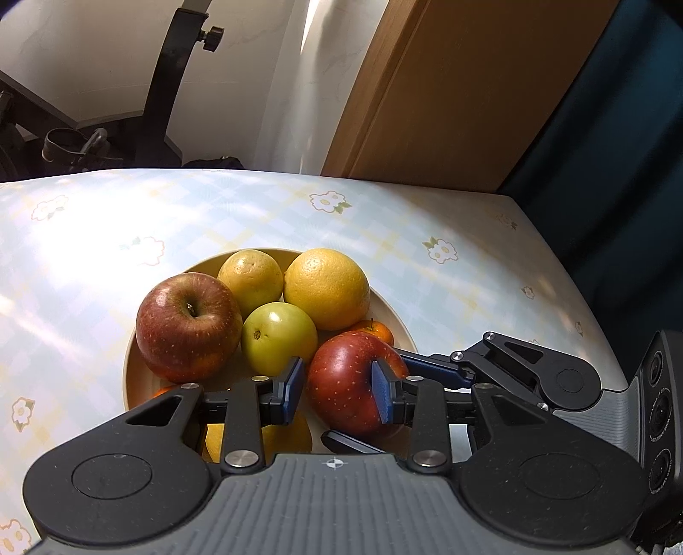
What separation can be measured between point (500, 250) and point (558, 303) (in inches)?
4.65

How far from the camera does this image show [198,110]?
0.76 metres

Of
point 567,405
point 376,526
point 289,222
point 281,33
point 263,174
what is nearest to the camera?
point 376,526

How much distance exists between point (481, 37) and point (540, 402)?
377mm

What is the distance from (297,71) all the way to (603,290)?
2.483 ft

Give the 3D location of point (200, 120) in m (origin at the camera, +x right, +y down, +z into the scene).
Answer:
(-0.398, -0.497, 0.785)

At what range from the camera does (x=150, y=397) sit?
6.15 inches

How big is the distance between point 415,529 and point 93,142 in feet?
1.80

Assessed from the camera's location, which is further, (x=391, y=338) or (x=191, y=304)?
(x=391, y=338)

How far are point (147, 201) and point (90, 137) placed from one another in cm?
30.8

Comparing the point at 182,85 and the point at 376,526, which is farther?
the point at 182,85

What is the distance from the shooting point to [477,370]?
16.7 cm

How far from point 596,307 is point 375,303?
0.49 m

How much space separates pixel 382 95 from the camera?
0.32 m

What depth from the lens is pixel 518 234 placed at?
445 millimetres

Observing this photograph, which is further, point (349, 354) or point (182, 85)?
point (182, 85)

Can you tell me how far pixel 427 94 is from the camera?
0.32 meters

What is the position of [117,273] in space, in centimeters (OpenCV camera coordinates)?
(-17.3, -1.3, 21.0)

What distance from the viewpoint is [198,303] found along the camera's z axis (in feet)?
0.53

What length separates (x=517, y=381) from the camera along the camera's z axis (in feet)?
0.53

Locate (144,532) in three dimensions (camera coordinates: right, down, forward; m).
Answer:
(-0.033, 0.042, 0.036)

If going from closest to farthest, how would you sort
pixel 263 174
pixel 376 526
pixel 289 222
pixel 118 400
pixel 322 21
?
pixel 376 526 < pixel 118 400 < pixel 289 222 < pixel 263 174 < pixel 322 21

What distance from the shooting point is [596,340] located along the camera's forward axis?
1.204 ft
